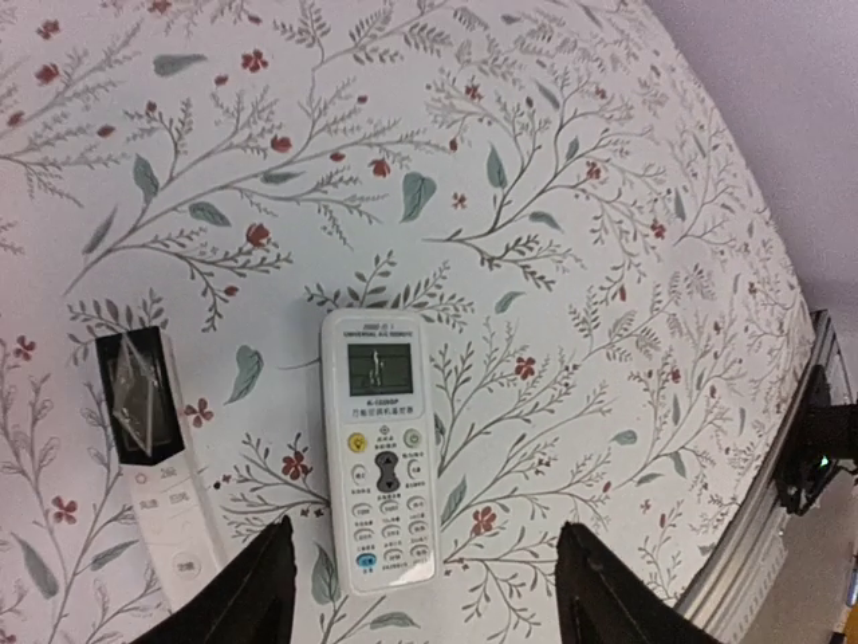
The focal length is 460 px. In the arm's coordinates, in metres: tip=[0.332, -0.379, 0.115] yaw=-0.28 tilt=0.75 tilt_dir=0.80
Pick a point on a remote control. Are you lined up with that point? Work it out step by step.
Remote control: at (380, 419)
Spot straight below the gripper: (332, 480)
Offset right in the picture ≈ 0.020 m
Offset up in the picture ≈ 0.027 m
Picture right, in the arm's axes = (cos(yaw), sin(yaw)) = (cos(-0.28), sin(-0.28)) = (0.961, -0.276)
Picture up, in the arm's axes = (-sin(yaw), cos(yaw)) = (0.276, 0.961)
Move = offset right * picture right + offset up * picture up = 0.020 * (0.961, -0.276) + 0.027 * (0.276, 0.961) = (0.027, 0.020) m
Target = tip + move = (0.332, -0.379) + (0.027, 0.020) = (0.359, -0.359) m
Distance to move = sqrt(0.027^2 + 0.020^2) = 0.034 m
Lined up (within 0.02 m)? 0.034 >= 0.02, so no
